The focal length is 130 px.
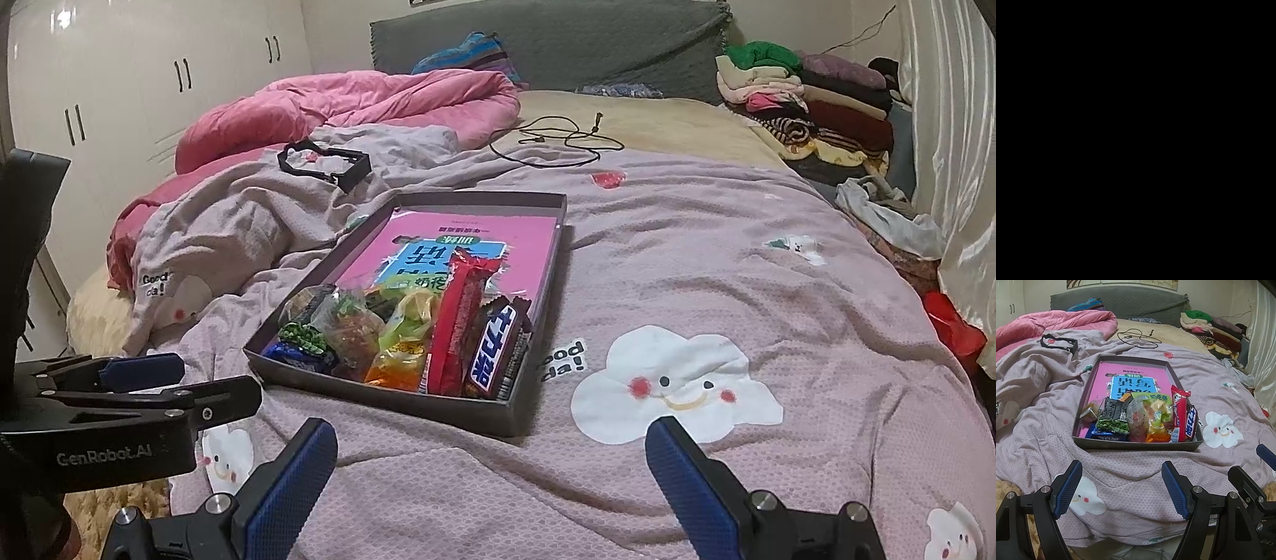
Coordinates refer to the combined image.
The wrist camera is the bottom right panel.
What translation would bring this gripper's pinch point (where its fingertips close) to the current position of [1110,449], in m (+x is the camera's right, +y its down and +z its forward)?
(-0.028, 0.005, 0.080)

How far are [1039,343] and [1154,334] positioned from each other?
0.84m

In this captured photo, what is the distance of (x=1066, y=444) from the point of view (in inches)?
7.74

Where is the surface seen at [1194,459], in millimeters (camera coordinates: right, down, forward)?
(107, 69, 217)

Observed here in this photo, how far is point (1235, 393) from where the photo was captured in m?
0.39

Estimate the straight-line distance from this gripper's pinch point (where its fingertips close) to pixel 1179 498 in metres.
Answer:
0.07

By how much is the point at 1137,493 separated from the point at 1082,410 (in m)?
0.18

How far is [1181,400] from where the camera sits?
21.6cm

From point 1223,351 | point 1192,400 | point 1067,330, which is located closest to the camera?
point 1192,400

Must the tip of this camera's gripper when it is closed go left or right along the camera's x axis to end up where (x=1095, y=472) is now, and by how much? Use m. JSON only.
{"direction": "left", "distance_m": 0.046}

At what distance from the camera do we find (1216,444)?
0.850ft

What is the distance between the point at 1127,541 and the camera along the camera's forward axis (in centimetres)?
16.2

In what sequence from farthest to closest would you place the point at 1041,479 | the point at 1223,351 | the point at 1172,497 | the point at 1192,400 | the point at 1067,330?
1. the point at 1223,351
2. the point at 1067,330
3. the point at 1192,400
4. the point at 1041,479
5. the point at 1172,497

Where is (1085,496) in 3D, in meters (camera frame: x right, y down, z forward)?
(-0.077, 0.118, 0.171)

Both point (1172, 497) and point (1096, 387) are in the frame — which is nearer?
point (1172, 497)

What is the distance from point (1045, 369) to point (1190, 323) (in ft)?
6.10

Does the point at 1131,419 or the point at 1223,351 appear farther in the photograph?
the point at 1223,351

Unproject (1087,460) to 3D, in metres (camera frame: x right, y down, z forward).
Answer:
(-0.072, 0.060, 0.184)

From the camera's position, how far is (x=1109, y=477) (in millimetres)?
180

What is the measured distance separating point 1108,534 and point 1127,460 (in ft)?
0.45

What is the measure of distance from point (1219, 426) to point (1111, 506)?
0.29 m

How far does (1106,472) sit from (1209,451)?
0.21 m

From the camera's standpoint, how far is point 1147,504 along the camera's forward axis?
0.17 metres

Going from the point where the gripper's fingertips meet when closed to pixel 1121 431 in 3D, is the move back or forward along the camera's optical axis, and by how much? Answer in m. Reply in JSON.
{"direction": "forward", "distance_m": 0.071}

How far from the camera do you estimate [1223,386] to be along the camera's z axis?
0.40m

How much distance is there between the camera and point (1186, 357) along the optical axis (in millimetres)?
546
